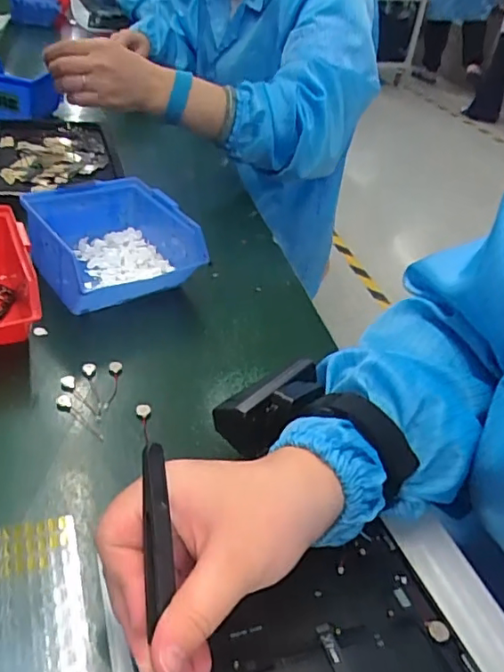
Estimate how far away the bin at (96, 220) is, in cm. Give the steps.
Endpoints: (34, 265), (199, 225)
Real size ≈ 15.3 cm
Apparent size = √((199 − 34)² + (265 − 225)²) = 170 px
Focal length ≈ 560 px
Depth = focal length × real size / apparent size = 560 × 15.3 / 170 = 50.4 cm
